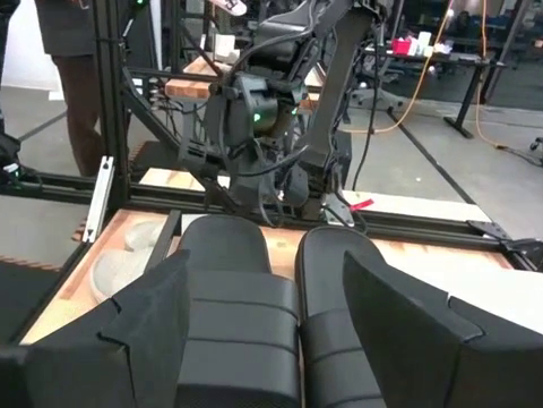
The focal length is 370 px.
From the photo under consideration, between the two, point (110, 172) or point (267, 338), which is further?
point (110, 172)

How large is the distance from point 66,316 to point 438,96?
499.4 centimetres

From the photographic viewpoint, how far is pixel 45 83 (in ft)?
12.094

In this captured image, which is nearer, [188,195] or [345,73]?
[345,73]

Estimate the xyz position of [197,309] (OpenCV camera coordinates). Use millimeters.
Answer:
(-47, 67, 230)

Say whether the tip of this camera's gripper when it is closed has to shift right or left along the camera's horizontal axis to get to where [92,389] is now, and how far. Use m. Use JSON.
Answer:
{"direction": "left", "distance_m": 0.025}

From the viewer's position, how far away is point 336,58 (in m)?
0.549

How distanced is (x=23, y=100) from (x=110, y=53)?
3.950 metres

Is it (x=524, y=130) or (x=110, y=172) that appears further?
(x=524, y=130)

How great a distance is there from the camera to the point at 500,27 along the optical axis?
166.31 inches

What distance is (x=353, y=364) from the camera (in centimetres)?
20.9

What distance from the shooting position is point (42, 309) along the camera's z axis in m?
0.455

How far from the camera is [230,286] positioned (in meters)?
0.245

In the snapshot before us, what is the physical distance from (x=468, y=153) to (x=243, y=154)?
12.601ft

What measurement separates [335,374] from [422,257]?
517mm

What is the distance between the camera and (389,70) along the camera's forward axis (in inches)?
167.21

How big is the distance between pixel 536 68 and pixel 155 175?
5.078 meters

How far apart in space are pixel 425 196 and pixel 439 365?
2.953 meters

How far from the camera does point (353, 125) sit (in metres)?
4.083

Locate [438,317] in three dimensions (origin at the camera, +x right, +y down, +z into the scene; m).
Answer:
(0.030, 0.020, 0.068)

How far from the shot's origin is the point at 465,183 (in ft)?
10.193

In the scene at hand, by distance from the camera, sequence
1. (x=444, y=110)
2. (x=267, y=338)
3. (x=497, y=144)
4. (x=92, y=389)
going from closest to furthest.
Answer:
(x=92, y=389)
(x=267, y=338)
(x=497, y=144)
(x=444, y=110)

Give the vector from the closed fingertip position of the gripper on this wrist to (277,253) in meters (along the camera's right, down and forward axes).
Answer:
(0.007, 0.066, 0.519)

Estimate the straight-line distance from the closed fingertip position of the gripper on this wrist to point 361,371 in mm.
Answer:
131

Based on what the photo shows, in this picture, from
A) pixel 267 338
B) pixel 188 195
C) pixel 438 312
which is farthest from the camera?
pixel 188 195

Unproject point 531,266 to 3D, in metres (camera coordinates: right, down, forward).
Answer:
(0.440, 0.107, 0.659)

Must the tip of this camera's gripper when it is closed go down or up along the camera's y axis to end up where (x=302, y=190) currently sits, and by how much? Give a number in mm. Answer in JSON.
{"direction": "up", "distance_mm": 37}
